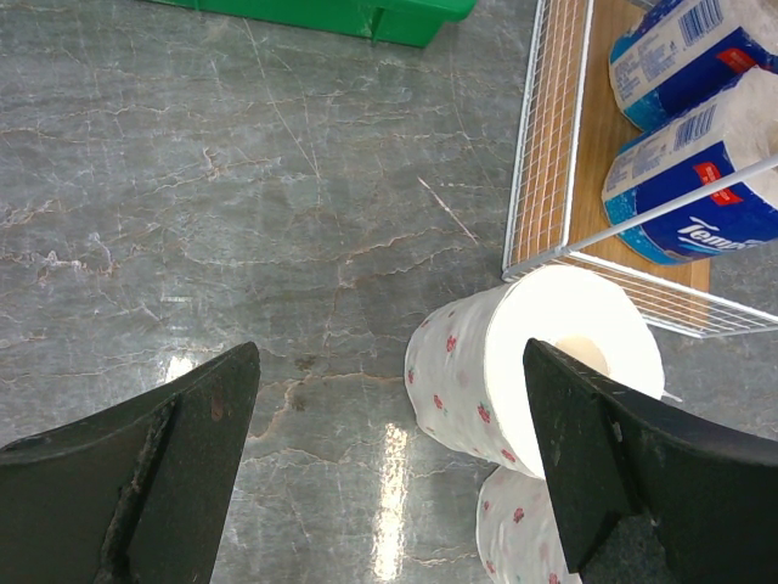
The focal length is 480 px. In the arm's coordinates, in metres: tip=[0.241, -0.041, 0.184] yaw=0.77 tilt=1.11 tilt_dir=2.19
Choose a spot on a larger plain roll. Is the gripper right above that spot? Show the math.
Larger plain roll: pixel (466, 352)
Spot straight below the gripper: (317, 375)
Offset right in the image ≈ 0.063 m
Offset up in the image ≈ 0.009 m
Image right, in the arm's axes = (cos(yaw), sin(yaw)) = (cos(0.77), sin(0.77)) = (0.718, 0.696)
Image up, in the arm's axes = (-sin(yaw), cos(yaw)) = (-0.696, 0.718)
Move = offset right · image right + offset up · image up = 0.063 · (0.718, 0.696) + 0.009 · (-0.696, 0.718) = (0.039, 0.050) m
New position = tip + move = (0.241, -0.041) + (0.039, 0.050) = (0.280, 0.009) m
Distance to move = √(0.039² + 0.050²) = 0.063 m
Lined up (within 0.02 m)? 0.063 ≥ 0.02, so no
